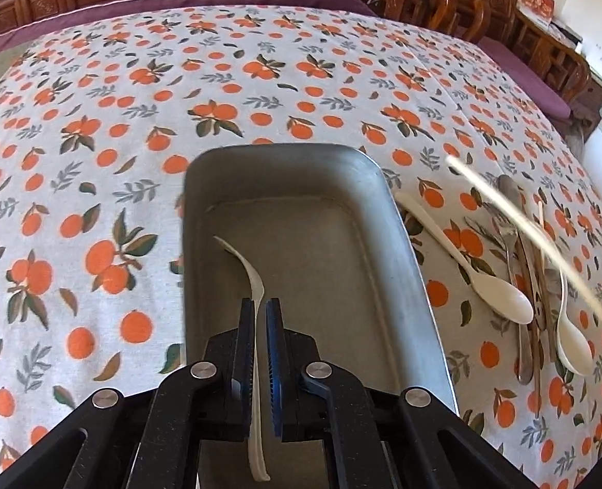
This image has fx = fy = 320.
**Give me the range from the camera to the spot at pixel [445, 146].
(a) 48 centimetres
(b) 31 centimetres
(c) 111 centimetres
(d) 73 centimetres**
(b) 31 centimetres

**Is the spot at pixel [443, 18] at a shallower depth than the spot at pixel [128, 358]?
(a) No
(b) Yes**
(a) No

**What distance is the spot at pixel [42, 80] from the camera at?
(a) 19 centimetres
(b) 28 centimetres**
(b) 28 centimetres

